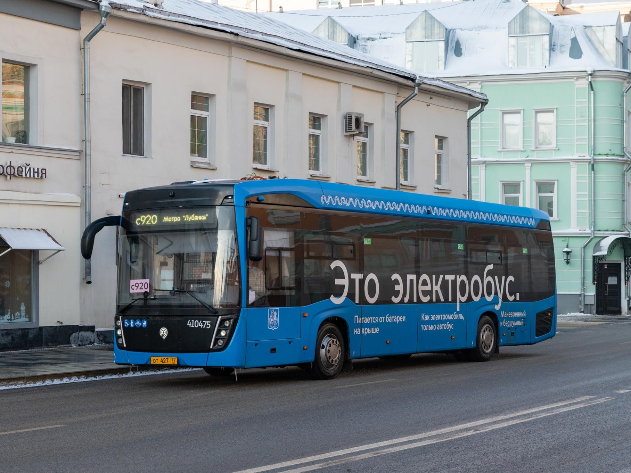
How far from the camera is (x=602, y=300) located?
46.3 m

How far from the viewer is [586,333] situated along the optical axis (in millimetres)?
30017

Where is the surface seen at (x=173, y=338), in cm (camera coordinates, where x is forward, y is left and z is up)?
(1340, 201, -144)

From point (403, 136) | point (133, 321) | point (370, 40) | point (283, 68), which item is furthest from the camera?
point (370, 40)

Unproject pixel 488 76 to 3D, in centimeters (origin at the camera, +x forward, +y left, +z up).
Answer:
(4780, -871, 803)

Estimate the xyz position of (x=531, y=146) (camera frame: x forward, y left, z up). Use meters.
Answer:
(48.04, -10.89, 4.54)

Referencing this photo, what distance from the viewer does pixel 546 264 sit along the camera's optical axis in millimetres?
20687

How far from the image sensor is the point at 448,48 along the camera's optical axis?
49221mm

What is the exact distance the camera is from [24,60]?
64.3 feet

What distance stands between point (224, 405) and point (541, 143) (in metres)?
39.2

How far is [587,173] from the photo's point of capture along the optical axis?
155ft

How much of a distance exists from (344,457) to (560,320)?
113 ft

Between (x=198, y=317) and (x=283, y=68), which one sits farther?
(x=283, y=68)

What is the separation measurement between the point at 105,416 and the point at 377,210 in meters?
6.83

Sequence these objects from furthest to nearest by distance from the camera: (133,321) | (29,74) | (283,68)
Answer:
(283,68)
(29,74)
(133,321)

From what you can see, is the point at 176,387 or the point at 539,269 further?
the point at 539,269

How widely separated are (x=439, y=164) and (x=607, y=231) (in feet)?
56.6

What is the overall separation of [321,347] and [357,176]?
14.9 metres

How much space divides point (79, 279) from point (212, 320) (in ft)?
27.1

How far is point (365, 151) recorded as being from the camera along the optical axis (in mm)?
29609

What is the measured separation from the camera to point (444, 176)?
3339cm

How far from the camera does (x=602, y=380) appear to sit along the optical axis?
46.9 ft

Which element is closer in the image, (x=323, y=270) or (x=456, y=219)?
(x=323, y=270)
